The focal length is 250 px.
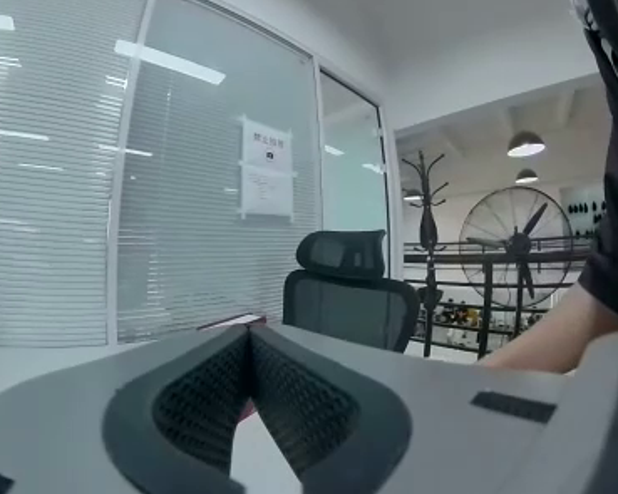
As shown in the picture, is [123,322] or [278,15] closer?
[123,322]

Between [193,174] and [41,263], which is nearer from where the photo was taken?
[41,263]

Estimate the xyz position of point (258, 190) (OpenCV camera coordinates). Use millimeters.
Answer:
(-227, -261, 1123)

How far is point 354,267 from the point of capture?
799 millimetres

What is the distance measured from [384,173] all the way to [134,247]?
2.003 metres

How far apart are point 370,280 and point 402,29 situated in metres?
2.752

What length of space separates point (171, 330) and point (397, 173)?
2116mm

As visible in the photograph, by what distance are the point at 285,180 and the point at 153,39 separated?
91.0 cm

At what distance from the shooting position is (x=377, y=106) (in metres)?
2.097

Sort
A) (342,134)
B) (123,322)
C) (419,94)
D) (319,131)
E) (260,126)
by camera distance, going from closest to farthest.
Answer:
1. (123,322)
2. (260,126)
3. (319,131)
4. (342,134)
5. (419,94)

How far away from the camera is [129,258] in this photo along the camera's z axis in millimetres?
739

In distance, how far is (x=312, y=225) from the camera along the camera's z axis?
1.411 meters

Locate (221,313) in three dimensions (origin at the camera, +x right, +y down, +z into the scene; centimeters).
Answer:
(-35.5, 29.3, 102.5)

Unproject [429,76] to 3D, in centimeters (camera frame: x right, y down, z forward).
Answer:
(118.8, -148.4, 196.6)

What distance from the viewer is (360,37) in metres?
1.896

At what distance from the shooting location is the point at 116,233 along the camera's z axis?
0.695 meters

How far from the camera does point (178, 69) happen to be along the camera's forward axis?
789 mm

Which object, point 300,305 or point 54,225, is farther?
point 300,305

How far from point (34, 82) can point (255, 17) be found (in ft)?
3.892

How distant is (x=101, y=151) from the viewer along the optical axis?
62.6 cm

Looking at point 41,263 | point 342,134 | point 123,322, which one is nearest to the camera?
point 41,263

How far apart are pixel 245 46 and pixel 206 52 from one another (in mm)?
262

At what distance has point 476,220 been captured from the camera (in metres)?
1.669
